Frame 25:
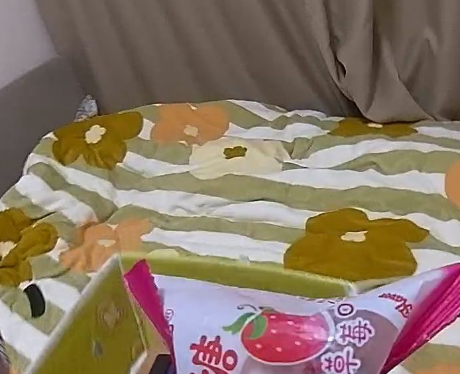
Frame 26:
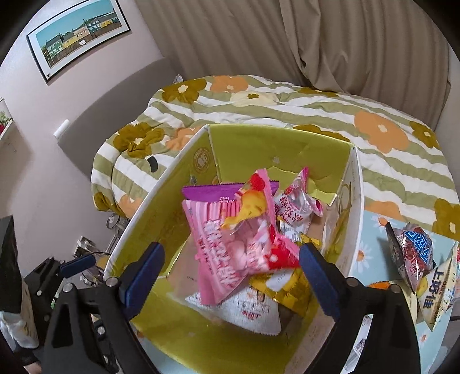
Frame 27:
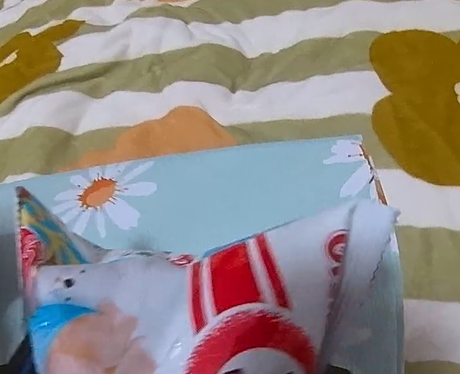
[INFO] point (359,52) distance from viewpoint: 42 cm
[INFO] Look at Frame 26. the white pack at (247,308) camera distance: 16 cm
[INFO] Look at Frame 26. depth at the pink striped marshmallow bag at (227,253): 16 cm
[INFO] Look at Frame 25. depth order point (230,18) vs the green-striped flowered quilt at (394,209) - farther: Point (230,18)
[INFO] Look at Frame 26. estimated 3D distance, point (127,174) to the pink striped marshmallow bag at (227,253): 80 cm
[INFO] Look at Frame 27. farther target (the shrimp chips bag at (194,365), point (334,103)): Point (334,103)
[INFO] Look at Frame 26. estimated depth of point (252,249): 16 cm
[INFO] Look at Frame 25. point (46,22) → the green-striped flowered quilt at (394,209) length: 148 cm
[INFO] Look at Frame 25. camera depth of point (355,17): 99 cm
